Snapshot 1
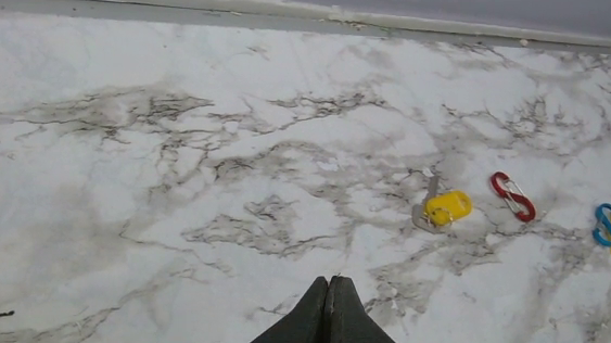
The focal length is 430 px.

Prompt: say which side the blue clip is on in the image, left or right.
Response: right

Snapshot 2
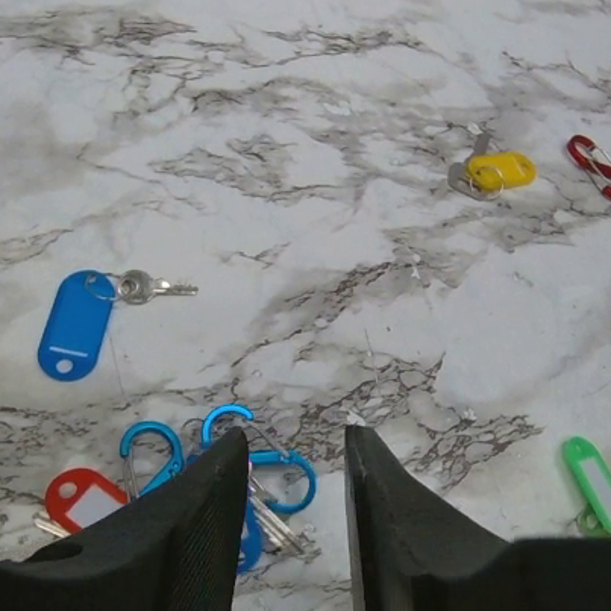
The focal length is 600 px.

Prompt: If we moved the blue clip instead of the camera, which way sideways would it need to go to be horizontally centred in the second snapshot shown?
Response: right

